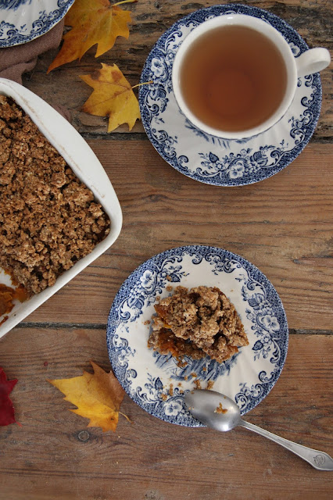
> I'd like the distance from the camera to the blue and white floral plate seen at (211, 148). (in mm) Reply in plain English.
I'd say 512 mm.
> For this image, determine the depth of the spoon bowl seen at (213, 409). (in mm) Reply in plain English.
The depth is 510 mm.
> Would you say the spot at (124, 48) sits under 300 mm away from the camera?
no
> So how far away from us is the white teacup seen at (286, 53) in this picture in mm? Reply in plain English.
473 mm, roughly.
